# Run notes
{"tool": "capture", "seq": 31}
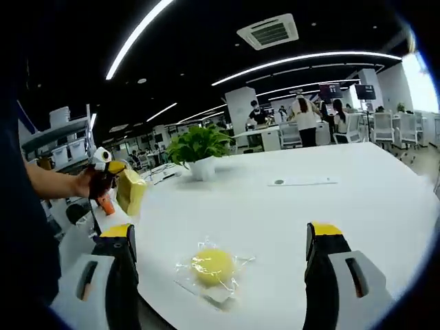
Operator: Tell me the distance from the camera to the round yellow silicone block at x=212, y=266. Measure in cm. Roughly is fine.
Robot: About 22 cm from the camera.
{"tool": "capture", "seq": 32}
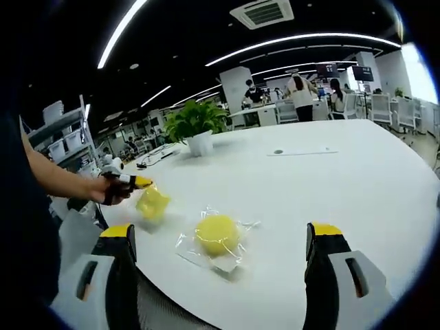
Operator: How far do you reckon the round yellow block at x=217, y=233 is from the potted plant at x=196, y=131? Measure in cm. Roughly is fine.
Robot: It's about 63 cm.
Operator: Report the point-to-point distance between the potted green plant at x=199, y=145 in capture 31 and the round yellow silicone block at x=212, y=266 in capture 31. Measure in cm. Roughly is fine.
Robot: It's about 60 cm.
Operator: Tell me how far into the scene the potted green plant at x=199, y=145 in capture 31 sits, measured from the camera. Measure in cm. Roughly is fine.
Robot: Roughly 74 cm.
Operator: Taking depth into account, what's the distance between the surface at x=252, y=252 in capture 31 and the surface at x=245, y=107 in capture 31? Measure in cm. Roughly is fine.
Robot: The distance is about 558 cm.
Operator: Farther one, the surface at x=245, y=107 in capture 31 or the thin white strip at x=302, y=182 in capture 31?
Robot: The surface at x=245, y=107 in capture 31 sits farther back.
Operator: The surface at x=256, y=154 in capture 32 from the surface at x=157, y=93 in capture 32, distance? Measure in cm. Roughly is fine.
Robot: About 539 cm apart.
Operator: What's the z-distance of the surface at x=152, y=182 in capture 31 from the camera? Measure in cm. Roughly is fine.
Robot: Its depth is about 109 cm.
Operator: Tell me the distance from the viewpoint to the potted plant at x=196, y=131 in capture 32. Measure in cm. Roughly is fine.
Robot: 77 cm from the camera.
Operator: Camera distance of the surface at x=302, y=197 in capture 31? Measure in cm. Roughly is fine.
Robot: Roughly 41 cm from the viewpoint.
